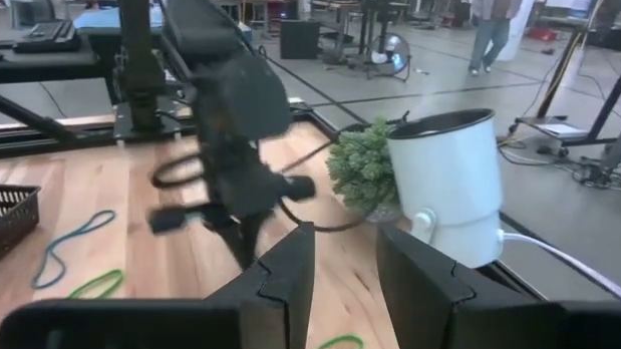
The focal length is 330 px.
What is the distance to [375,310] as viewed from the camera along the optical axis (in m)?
0.355

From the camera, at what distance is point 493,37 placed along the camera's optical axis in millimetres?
4381

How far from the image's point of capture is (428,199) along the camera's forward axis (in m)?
0.318

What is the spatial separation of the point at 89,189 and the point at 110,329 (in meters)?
0.591

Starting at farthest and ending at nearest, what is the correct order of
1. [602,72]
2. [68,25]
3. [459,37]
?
1. [459,37]
2. [602,72]
3. [68,25]

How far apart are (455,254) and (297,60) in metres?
5.212

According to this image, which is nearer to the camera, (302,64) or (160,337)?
(160,337)

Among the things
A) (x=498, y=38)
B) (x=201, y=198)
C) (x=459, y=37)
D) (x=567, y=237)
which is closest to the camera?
(x=201, y=198)

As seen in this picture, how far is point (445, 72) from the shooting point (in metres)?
4.975

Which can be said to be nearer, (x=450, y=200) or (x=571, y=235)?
(x=450, y=200)

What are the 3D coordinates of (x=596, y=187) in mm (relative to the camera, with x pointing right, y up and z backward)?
(2138, -94, -2366)

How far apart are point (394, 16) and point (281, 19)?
180.5 cm

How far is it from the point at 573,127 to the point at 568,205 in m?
1.220

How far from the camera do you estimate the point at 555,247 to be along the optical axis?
1.780 meters

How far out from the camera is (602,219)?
79.70 inches

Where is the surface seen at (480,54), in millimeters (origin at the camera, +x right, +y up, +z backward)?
(2393, 1691, -4530)

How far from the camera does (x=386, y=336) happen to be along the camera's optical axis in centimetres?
32.8

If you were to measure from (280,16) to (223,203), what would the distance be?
18.351 ft

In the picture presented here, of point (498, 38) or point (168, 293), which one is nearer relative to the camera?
point (168, 293)

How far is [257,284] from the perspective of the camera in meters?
0.064

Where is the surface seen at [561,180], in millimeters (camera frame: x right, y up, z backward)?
(1934, -43, -2447)

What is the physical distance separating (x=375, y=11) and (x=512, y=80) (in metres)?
2.275

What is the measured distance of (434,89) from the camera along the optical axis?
4199 millimetres
